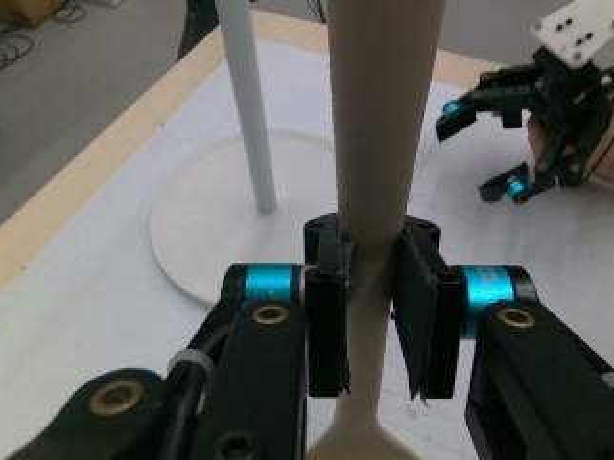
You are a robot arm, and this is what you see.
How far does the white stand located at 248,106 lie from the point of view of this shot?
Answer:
30.0 centimeters
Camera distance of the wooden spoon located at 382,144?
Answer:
7.7 centimeters
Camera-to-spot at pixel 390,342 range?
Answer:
31.9 centimeters
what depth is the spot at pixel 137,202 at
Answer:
40.8 centimeters
